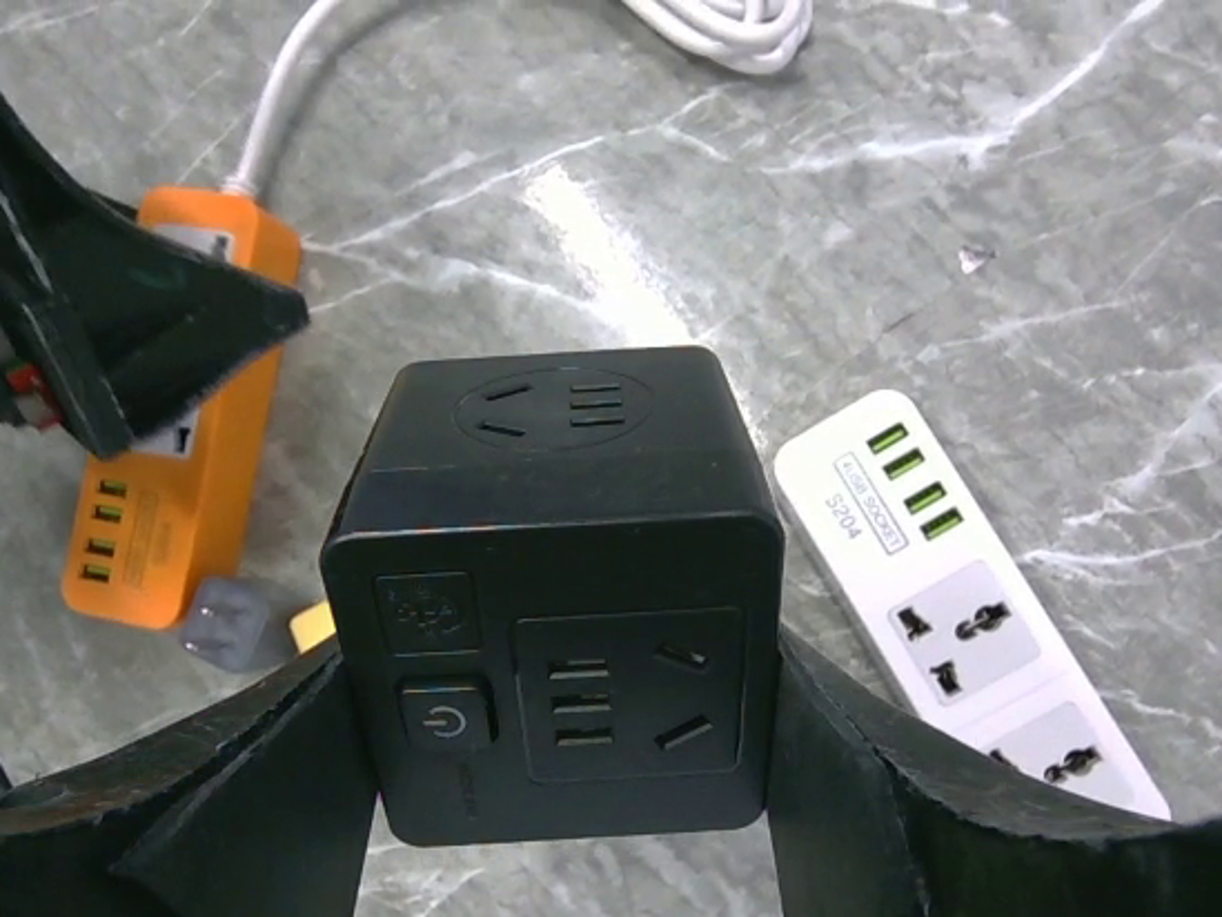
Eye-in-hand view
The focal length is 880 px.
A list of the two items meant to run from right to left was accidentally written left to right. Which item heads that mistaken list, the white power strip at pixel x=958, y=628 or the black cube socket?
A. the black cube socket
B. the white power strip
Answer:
A.
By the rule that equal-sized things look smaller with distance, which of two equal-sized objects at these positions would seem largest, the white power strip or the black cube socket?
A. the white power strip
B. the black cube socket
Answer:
B.
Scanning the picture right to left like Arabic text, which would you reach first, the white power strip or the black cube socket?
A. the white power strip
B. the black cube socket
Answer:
A.
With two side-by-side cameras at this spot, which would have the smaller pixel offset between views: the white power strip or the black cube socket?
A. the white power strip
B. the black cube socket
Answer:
A.
